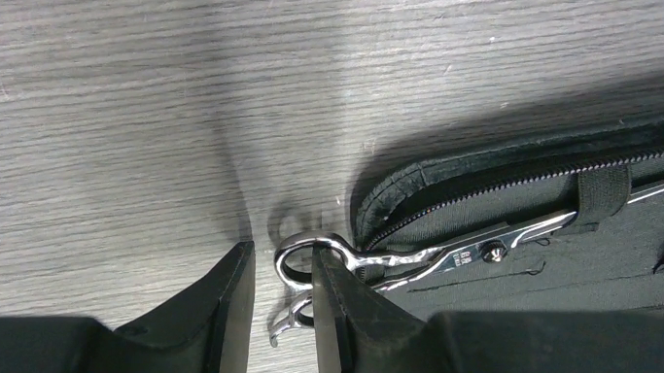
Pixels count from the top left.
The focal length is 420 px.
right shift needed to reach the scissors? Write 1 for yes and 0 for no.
1
